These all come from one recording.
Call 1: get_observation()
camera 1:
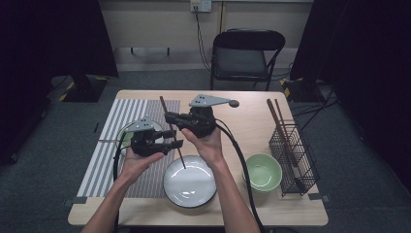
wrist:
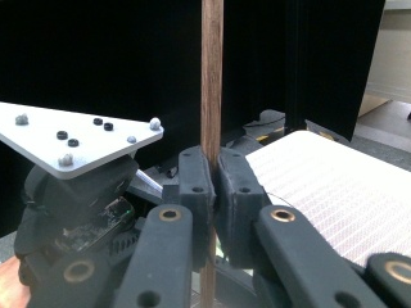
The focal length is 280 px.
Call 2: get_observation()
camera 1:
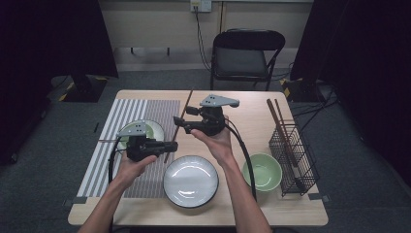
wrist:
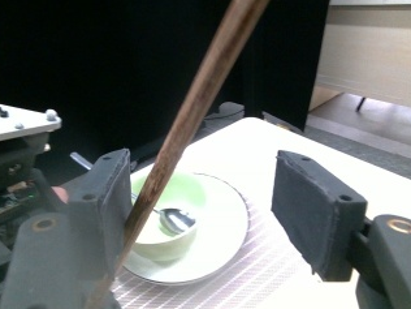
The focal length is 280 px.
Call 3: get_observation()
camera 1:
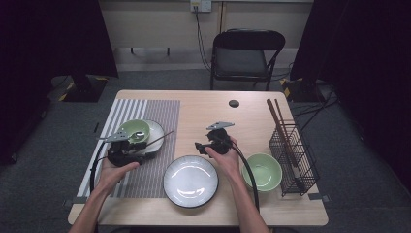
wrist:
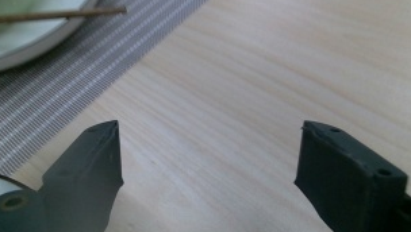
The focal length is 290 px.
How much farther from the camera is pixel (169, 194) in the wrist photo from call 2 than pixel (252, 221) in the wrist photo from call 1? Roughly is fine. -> 0.3 m.
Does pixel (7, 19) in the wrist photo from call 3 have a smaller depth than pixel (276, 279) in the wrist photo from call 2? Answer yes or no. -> Yes.
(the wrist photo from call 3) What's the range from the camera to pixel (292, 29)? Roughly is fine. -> 0.2 m.
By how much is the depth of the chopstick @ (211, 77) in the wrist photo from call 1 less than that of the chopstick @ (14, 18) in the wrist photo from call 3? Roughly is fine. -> 0.1 m.
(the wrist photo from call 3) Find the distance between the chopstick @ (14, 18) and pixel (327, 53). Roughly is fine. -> 0.2 m.
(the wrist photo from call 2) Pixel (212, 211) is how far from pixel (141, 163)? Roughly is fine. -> 1.2 m.
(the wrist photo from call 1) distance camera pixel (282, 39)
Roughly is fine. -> 1.5 m.
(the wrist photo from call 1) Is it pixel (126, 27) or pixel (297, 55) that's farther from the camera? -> Pixel (297, 55).
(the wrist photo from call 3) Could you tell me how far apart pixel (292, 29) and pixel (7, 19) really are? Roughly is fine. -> 0.2 m.
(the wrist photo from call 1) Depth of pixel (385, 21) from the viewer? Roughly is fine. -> 1.4 m.
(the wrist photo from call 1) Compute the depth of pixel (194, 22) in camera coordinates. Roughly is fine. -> 1.2 m.
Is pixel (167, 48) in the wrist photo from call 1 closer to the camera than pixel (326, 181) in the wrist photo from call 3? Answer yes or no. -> No.
